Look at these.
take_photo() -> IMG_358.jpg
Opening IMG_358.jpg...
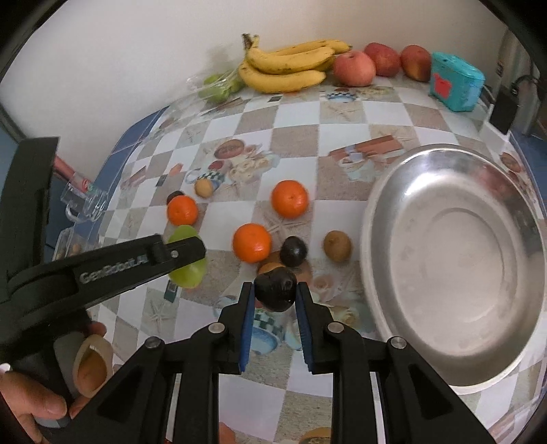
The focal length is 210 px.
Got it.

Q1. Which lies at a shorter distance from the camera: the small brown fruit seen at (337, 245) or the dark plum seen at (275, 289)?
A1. dark plum

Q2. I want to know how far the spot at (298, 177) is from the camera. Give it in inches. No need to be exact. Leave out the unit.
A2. 9

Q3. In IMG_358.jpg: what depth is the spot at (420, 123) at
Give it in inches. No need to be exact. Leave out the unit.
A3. 8

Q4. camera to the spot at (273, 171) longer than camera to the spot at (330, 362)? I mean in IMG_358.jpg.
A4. yes

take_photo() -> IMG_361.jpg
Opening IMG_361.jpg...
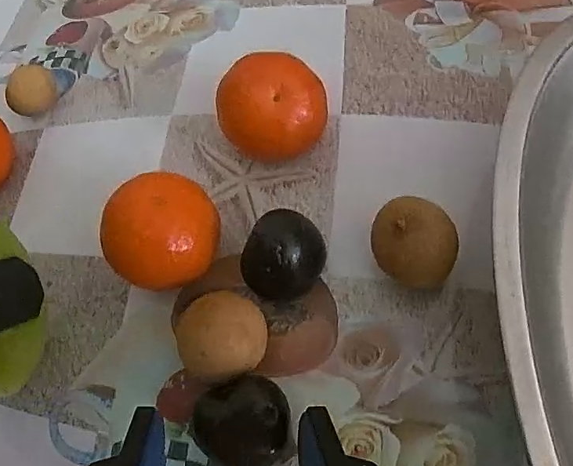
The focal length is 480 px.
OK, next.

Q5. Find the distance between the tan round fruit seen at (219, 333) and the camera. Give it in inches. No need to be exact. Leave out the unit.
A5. 5

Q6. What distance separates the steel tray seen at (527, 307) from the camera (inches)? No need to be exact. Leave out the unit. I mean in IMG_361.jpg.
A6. 4

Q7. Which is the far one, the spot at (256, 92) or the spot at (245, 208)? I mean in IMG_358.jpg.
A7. spot at (256, 92)

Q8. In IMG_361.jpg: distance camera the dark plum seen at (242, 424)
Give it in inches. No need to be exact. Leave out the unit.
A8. 5

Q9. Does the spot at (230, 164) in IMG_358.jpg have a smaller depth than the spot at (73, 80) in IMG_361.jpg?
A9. no

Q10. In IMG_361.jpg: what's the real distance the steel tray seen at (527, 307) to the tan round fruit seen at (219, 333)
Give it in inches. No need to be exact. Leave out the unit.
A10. 3

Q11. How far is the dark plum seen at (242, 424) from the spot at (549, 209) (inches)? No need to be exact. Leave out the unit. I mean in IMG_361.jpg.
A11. 4

